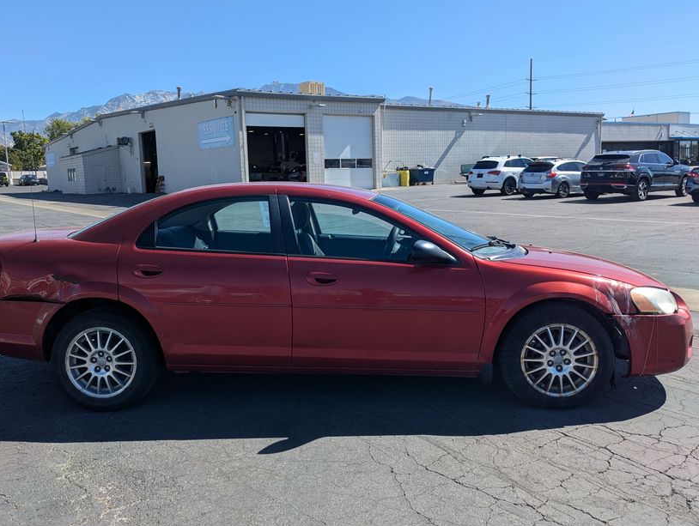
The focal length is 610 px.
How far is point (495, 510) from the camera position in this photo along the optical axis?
312 cm

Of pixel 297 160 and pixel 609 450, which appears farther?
pixel 297 160

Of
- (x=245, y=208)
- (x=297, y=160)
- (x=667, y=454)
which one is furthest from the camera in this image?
(x=297, y=160)

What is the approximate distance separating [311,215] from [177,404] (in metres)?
1.71

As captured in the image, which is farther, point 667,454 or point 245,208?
point 245,208

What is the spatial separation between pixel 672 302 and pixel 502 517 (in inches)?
89.8

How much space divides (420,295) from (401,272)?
0.20 meters

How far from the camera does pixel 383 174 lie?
1422 inches

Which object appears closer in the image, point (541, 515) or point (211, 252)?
point (541, 515)

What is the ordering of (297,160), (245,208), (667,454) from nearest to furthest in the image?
(667,454)
(245,208)
(297,160)

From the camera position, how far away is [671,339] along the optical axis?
4.32 metres

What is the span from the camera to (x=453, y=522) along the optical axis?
3.00 metres

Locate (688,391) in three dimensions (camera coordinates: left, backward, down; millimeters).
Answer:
(-2587, -4754, 983)

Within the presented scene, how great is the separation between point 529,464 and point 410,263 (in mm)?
1451

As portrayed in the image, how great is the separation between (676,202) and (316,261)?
69.0 feet

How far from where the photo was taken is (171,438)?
153 inches

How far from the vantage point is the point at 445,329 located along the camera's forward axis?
4165 millimetres

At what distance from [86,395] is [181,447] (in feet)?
3.14

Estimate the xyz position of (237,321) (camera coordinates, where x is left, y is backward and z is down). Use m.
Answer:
(0.77, -4.16, 0.40)

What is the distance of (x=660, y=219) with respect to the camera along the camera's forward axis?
53.7ft

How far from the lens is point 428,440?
3883mm

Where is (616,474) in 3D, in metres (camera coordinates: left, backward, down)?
(-1.49, -3.48, 1.19)

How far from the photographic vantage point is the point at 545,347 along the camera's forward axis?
4.25 meters
